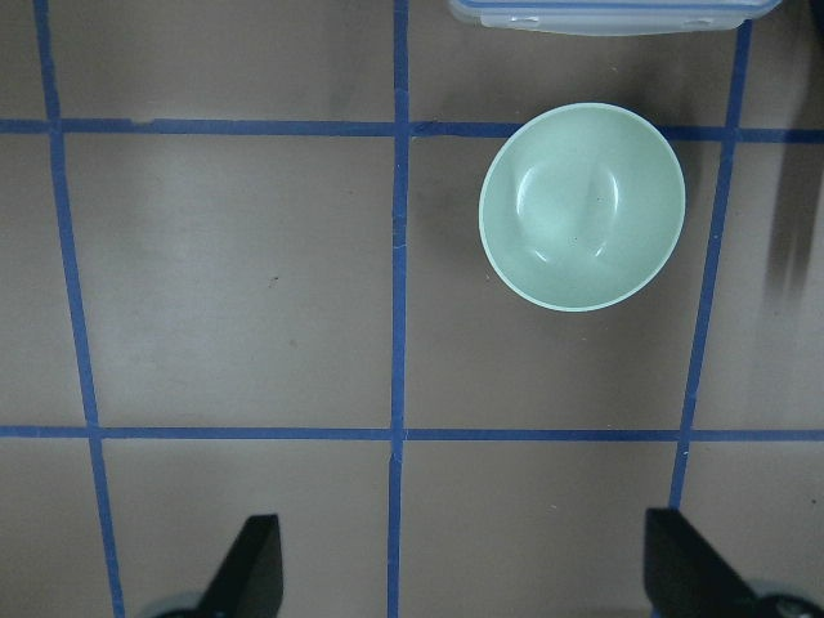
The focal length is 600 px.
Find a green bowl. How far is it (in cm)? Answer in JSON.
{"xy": [582, 213], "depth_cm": 44.3}
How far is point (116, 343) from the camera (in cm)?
46.7
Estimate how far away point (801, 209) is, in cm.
45.1
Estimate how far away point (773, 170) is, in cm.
44.3
